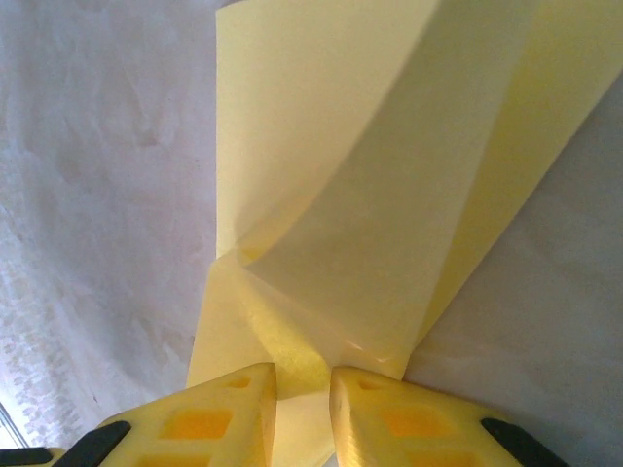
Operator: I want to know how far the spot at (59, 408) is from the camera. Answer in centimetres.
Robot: 29.2 centimetres.
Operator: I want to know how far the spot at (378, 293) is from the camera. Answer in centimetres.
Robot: 7.7 centimetres.
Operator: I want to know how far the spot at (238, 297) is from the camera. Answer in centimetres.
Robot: 10.2 centimetres.
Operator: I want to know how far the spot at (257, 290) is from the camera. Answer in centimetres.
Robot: 9.7 centimetres.
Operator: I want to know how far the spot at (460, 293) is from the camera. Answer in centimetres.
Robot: 6.7 centimetres.
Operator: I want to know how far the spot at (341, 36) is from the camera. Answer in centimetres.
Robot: 6.8 centimetres.
